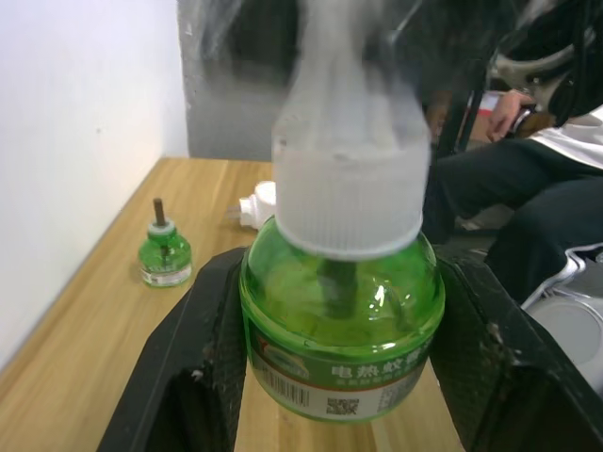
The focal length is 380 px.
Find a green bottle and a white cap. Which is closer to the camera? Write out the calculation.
Green bottle: at (164, 254), depth ≈ 33.1 cm
White cap: at (356, 204), depth ≈ 5.8 cm
Comparison: 5.8 < 33.1
Answer: white cap
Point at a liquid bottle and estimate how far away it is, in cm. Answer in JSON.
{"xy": [327, 267], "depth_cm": 6.3}
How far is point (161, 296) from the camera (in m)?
0.324
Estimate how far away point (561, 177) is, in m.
0.920
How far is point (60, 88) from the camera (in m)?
0.296
